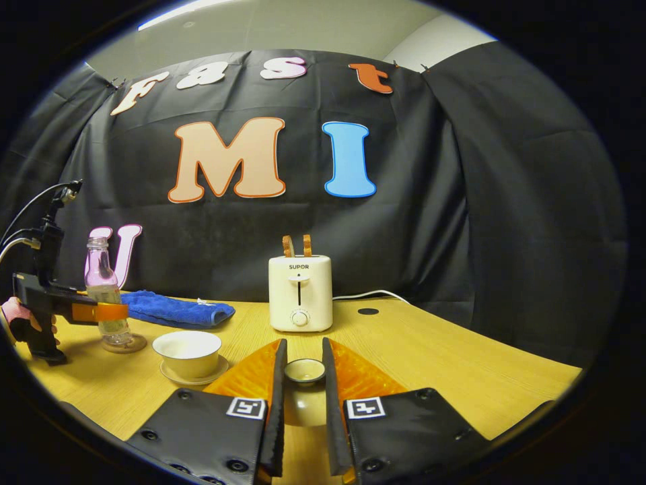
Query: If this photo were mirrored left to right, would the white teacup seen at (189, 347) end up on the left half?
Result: no
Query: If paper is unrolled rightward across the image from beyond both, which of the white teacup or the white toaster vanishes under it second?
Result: the white toaster
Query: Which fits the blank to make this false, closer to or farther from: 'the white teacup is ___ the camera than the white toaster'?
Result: farther from
